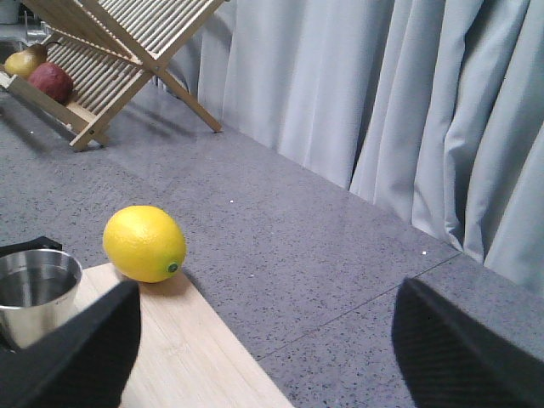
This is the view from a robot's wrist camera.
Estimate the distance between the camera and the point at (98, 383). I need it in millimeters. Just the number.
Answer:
86
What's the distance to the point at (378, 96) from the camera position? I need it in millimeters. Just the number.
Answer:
592
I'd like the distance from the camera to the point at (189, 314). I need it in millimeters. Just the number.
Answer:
359
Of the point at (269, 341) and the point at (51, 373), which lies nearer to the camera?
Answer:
point at (51, 373)
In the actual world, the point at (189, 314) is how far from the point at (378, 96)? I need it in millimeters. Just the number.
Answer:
402
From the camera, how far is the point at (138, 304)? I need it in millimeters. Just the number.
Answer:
106
